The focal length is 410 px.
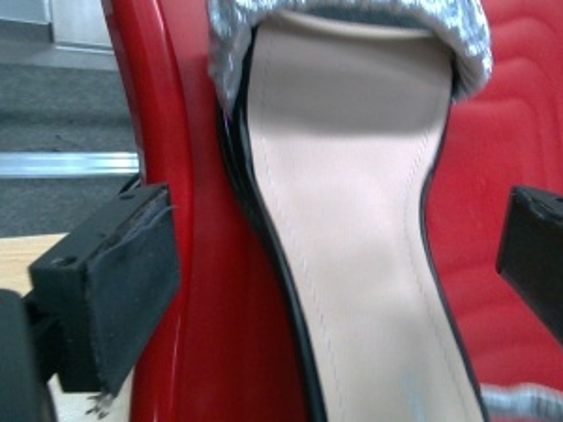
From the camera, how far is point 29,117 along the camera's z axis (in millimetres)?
1323

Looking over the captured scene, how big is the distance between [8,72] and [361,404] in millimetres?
1663

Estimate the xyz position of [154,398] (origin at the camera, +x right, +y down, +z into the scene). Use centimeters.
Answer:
(-3.5, 5.2, 11.6)

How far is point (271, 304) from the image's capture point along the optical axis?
0.428 ft

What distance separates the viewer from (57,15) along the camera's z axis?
1612 millimetres

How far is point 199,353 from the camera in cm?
12.4

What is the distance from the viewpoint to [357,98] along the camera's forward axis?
0.13 metres

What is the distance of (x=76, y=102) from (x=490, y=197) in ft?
4.91

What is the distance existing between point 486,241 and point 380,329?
11.0cm

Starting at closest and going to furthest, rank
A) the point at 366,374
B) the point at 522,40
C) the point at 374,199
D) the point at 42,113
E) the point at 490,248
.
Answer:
the point at 366,374
the point at 374,199
the point at 490,248
the point at 522,40
the point at 42,113

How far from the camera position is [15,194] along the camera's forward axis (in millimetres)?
1187

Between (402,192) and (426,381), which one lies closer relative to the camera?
(426,381)

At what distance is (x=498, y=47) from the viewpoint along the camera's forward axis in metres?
0.20

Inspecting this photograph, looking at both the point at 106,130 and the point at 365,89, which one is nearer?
the point at 365,89

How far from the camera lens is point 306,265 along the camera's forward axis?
105mm

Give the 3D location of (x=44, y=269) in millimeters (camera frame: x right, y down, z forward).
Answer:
(-37, 9, 66)

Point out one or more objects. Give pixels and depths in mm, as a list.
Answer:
- sandal (348, 220): 112 mm

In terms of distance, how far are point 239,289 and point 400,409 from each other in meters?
0.06
